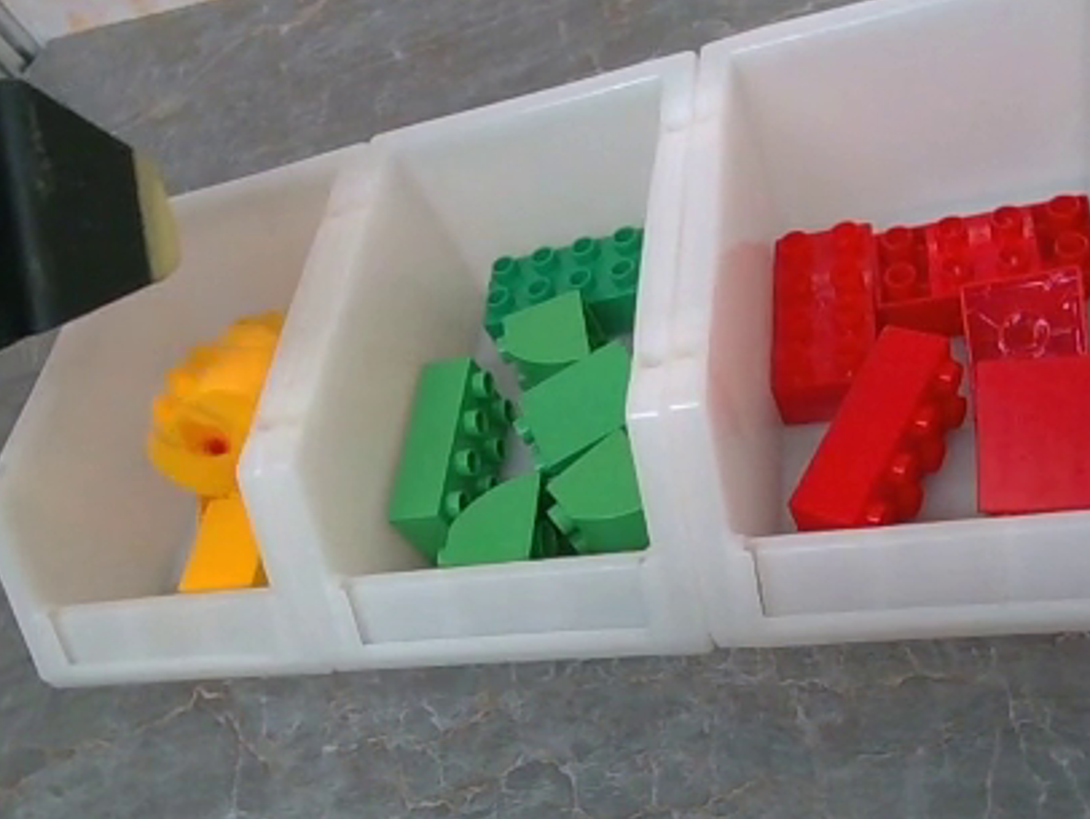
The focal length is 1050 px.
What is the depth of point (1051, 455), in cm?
25.4
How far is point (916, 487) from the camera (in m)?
0.285
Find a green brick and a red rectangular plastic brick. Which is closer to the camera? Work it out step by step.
Green brick: at (455, 439), depth: about 33.8 cm
Red rectangular plastic brick: at (1045, 409), depth: about 25.6 cm
Comparison: 25.6 < 33.8
Closer: red rectangular plastic brick
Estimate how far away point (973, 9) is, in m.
0.288
